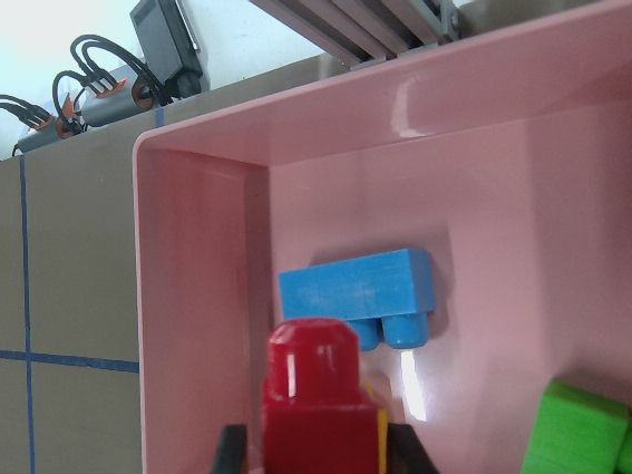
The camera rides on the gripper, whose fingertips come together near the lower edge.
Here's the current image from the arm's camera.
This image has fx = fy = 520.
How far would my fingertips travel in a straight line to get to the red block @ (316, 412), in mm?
The red block @ (316, 412) is 29 mm away.
